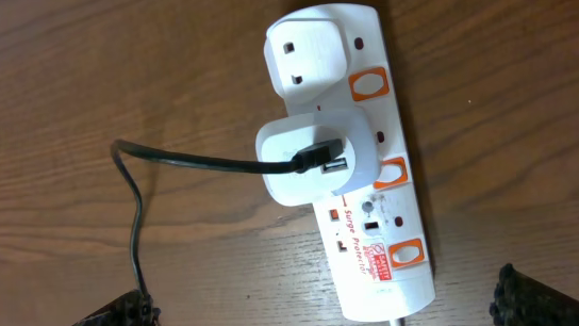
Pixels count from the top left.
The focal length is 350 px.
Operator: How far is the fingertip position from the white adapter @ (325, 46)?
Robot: 15.1 cm
